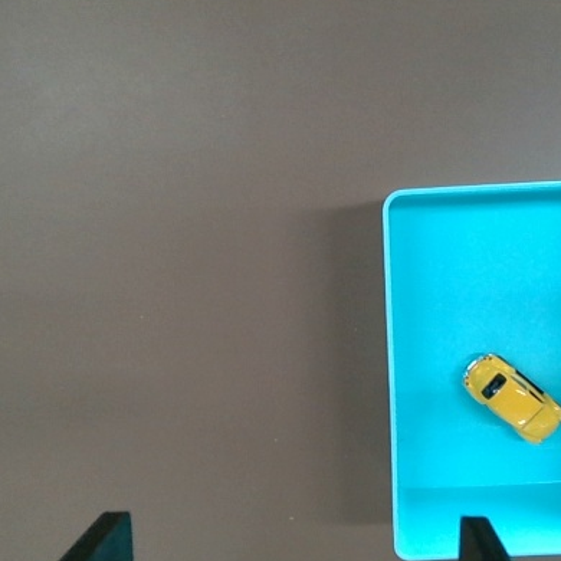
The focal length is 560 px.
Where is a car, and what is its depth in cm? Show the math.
Location: (514, 399)
Endpoints: (470, 363), (553, 430)
Apparent size = √((553 - 470)² + (430 - 363)²) = 107 px
Actual size ≈ 10.1 cm
Distance = focal length × actual size / apparent size = 560 × 10.1 / 107 = 52.9 cm
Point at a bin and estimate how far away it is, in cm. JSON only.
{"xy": [478, 297], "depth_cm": 52.9}
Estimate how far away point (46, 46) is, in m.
0.481
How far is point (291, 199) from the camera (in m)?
0.509
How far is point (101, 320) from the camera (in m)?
0.544
